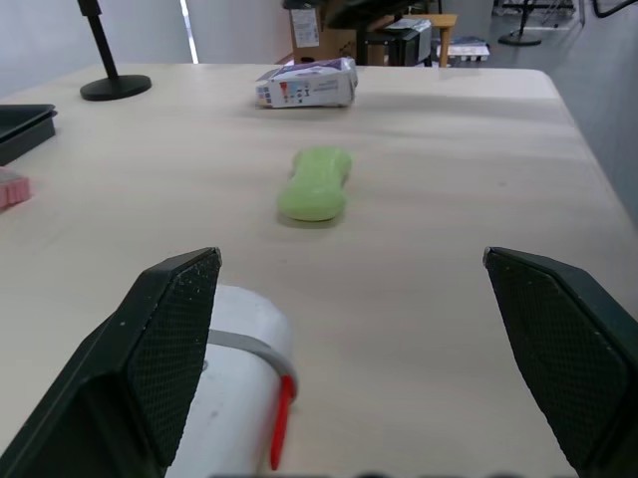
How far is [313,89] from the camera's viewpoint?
1.561 ft

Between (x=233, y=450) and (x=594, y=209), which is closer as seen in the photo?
(x=233, y=450)

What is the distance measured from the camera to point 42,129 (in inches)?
17.84

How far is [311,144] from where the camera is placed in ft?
1.389

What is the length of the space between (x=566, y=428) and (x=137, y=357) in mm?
76

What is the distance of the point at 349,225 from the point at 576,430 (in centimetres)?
23.0

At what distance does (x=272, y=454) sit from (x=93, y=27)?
0.631m

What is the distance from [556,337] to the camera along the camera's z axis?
72 millimetres

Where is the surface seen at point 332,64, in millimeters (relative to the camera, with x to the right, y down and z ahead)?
(15, -215, 483)

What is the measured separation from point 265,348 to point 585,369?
11.3cm

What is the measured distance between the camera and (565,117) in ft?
1.380

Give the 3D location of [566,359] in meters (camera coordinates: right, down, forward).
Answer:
(0.044, 0.022, 0.070)

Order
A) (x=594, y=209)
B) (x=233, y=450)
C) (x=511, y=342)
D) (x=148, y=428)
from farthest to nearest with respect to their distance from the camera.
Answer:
(x=594, y=209) > (x=233, y=450) > (x=511, y=342) > (x=148, y=428)

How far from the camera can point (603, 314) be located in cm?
6.5

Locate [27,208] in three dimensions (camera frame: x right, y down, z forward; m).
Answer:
(-0.260, -0.027, 0.345)

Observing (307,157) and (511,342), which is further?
(307,157)

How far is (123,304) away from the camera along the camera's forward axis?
0.068 m

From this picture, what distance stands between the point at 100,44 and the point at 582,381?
0.694 m

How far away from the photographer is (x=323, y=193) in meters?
0.282

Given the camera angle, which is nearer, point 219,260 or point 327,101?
point 219,260

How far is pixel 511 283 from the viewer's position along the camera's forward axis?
0.296 ft

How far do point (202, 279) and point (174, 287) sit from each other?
0.016 m

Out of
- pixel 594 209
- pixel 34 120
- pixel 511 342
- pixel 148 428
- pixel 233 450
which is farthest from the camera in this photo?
pixel 34 120
